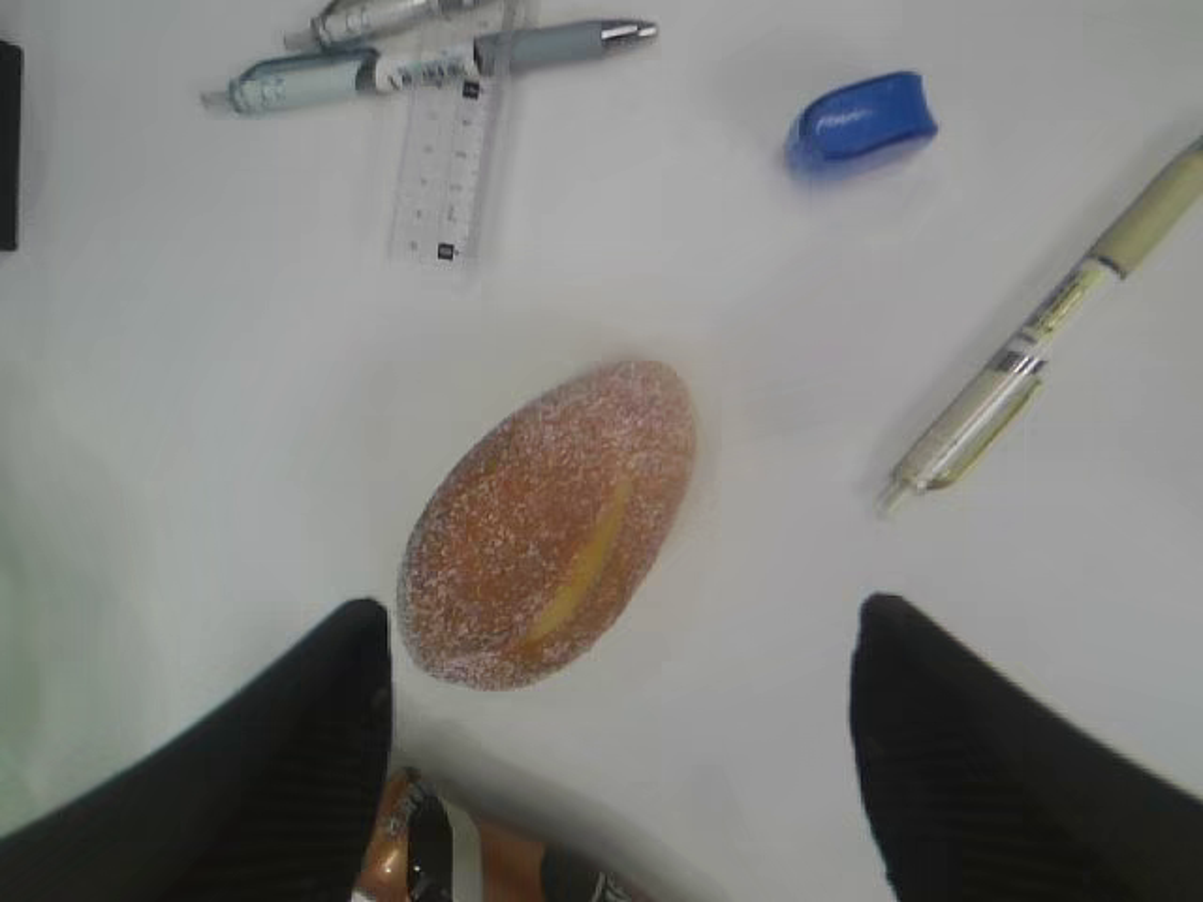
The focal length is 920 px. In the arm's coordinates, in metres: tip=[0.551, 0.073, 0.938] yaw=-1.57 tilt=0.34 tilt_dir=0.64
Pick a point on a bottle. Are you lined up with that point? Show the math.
Bottle: at (433, 854)
Where the gripper would land: (727, 468)
Gap right in the picture ≈ -0.080 m
Gap up in the picture ≈ -0.110 m
Picture right, in the arm's axes = (cos(yaw), sin(yaw)) = (cos(-1.57), sin(-1.57)) = (0.001, -1.000)
Picture up, in the arm's axes = (-sin(yaw), cos(yaw)) = (1.000, 0.001)
Move = gap right × picture right + gap up × picture up = -0.080 × (0.001, -1.000) + (-0.110) × (1.000, 0.001) = (-0.110, 0.080) m
New position = tip + move = (0.551, 0.073) + (-0.110, 0.080) = (0.441, 0.153) m
Length of the move = √((-0.110)² + 0.080²) = 0.136 m
Lined up (within 0.02 m)? 0.136 ≥ 0.02, so no
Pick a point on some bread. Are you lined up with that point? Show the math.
Bread: at (546, 527)
Where the gripper would land: (727, 468)
Gap right in the picture ≈ -0.041 m
Gap up in the picture ≈ -0.008 m
Picture right, in the arm's axes = (cos(yaw), sin(yaw)) = (cos(-1.57), sin(-1.57)) = (0.001, -1.000)
Picture up, in the arm's axes = (-sin(yaw), cos(yaw)) = (1.000, 0.001)
Move = gap right × picture right + gap up × picture up = -0.041 × (0.001, -1.000) + (-0.008) × (1.000, 0.001) = (-0.008, 0.041) m
New position = tip + move = (0.551, 0.073) + (-0.008, 0.041) = (0.543, 0.114) m
Length of the move = √((-0.008)² + 0.041²) = 0.042 m
Lined up (within 0.02 m)? 0.042 ≥ 0.02, so no
